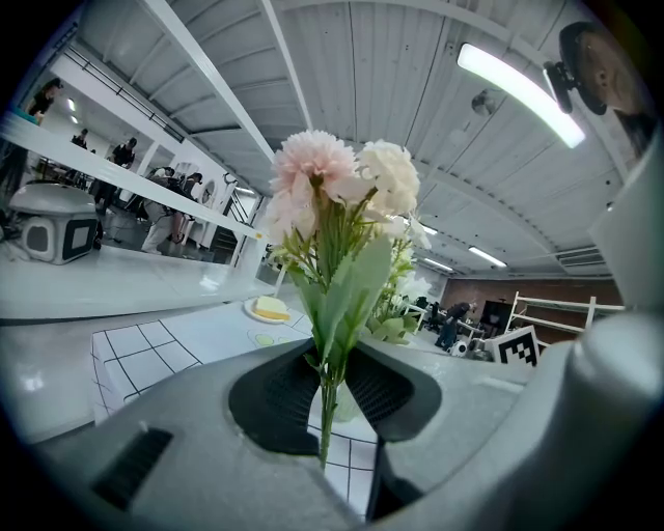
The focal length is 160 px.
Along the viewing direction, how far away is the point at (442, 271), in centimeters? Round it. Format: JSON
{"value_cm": 449}
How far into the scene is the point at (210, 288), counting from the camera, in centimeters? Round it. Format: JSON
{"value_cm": 74}
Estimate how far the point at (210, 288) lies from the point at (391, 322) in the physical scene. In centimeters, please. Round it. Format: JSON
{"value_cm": 93}
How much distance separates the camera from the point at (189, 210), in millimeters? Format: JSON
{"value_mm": 422}
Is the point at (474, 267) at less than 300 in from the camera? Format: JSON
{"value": true}
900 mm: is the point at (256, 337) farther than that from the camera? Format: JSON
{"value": false}
